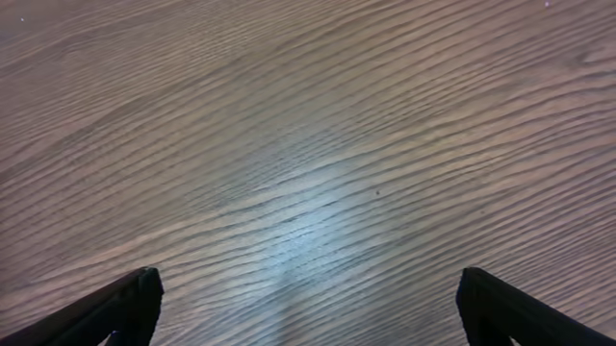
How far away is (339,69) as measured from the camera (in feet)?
0.851

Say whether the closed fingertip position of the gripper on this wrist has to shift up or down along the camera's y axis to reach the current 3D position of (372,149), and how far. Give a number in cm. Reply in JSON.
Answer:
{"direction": "up", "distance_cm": 5.2}

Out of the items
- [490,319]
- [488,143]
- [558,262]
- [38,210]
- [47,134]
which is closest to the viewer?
[490,319]

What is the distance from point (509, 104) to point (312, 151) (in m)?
0.153

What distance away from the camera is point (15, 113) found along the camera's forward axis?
0.922ft

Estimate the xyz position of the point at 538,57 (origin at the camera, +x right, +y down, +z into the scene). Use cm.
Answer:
(18.4, -9.0, 24.4)

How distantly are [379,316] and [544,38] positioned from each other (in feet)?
0.825

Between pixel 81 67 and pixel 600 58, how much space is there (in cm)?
44.0

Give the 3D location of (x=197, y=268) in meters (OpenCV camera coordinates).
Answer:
(-0.076, 0.069, 0.220)

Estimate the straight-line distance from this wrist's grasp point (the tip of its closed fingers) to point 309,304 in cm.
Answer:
12.2

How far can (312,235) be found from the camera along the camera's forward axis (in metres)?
0.219

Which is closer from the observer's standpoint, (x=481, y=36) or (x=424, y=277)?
(x=424, y=277)

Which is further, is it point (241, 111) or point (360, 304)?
point (241, 111)

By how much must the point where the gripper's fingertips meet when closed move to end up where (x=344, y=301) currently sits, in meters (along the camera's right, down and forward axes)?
(0.026, 0.050, 0.109)

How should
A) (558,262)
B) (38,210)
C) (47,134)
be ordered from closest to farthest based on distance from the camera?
(558,262), (38,210), (47,134)

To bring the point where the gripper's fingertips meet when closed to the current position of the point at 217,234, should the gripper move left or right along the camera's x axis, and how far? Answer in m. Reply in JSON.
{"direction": "left", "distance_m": 0.064}

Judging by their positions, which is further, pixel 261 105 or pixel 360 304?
pixel 261 105

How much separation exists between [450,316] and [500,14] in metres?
0.244

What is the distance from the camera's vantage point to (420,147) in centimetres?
23.1

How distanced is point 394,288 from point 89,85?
309 millimetres

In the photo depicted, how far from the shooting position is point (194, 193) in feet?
0.781

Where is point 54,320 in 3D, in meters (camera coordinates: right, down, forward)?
(-0.051, 0.030, 0.063)

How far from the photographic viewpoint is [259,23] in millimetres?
284

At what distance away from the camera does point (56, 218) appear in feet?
0.800

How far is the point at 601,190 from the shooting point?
0.208 m

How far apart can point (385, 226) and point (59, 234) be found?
247 mm

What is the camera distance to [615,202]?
0.205 metres
